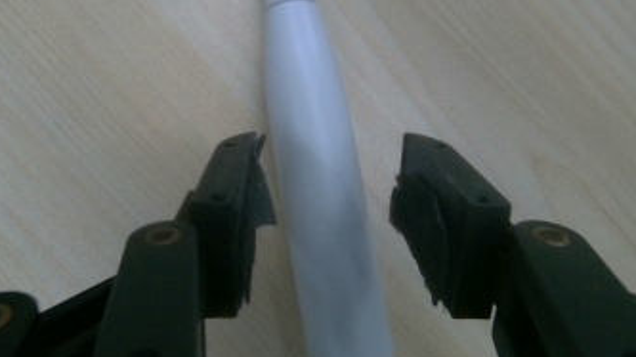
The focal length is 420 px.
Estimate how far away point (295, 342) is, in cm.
13.8
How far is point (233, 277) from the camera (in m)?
0.071
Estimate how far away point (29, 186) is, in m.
0.133
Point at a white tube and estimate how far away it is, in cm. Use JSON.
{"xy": [340, 298], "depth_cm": 9.8}
